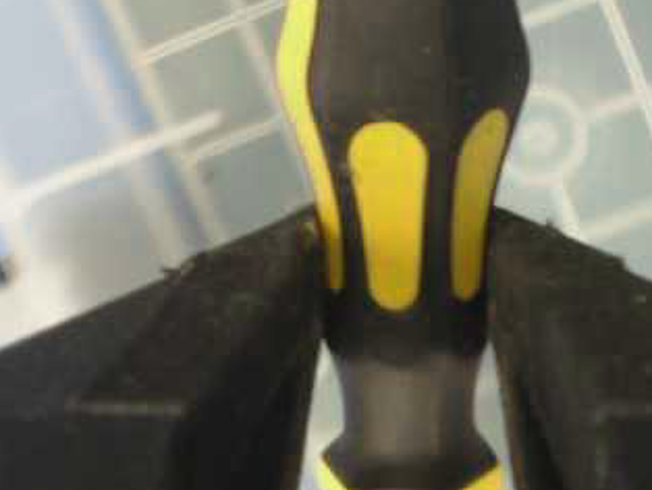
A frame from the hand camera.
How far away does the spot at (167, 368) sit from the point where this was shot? About 98 millimeters.
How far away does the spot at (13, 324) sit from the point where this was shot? About 358 millimeters.
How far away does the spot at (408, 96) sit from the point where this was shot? About 125 millimeters.
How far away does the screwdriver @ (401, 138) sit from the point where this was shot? About 127 millimeters.
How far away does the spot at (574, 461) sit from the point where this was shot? About 97 millimeters.
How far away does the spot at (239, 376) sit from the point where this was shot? About 105 millimeters.
